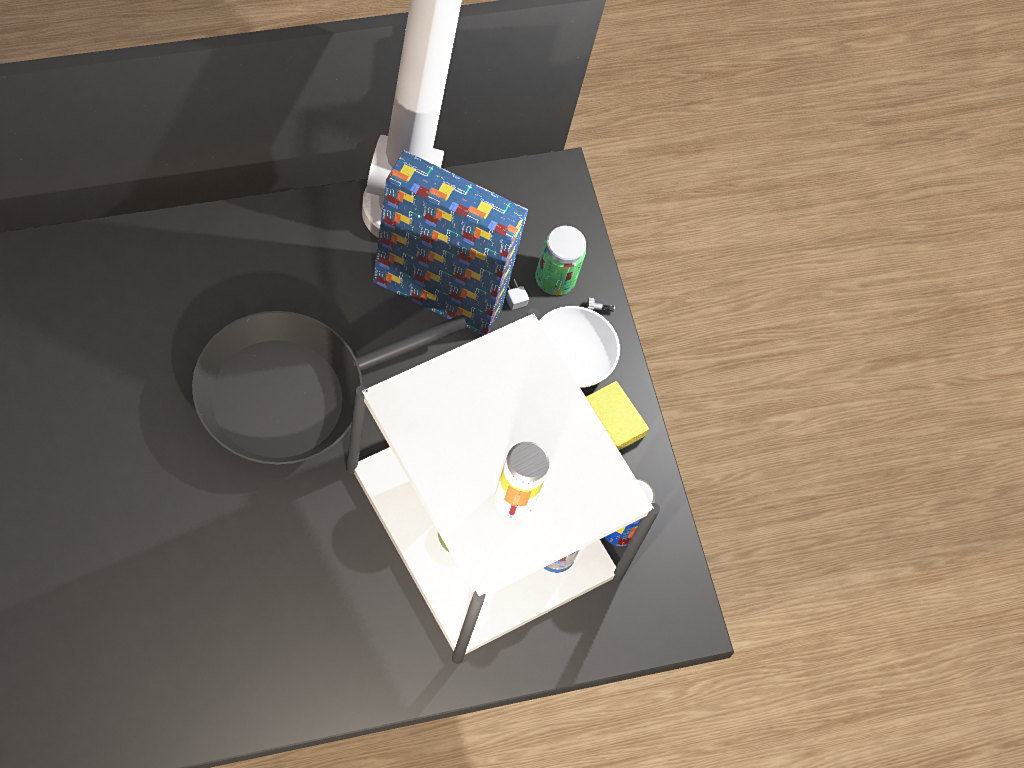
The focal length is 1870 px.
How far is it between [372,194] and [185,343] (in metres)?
0.363

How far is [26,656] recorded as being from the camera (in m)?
2.485

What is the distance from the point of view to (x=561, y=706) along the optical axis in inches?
133.82

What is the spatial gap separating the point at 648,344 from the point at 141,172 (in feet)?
4.117

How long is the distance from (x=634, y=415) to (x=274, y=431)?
0.519 metres

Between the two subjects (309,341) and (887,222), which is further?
(887,222)

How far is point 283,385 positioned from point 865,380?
1495 mm

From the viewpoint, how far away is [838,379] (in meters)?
3.760

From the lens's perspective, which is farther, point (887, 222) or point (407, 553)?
point (887, 222)

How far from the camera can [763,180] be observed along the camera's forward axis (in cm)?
394.0

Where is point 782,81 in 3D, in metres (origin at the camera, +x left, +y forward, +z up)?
(-0.587, 4.055, 0.656)

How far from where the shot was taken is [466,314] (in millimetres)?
2743

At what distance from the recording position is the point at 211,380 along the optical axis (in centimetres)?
267.6

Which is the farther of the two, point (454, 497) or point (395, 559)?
point (395, 559)

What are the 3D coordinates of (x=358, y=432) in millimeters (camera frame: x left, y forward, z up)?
(207, 2522, -65)

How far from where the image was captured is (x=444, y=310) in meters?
2.763

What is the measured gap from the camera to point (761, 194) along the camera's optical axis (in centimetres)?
392.4
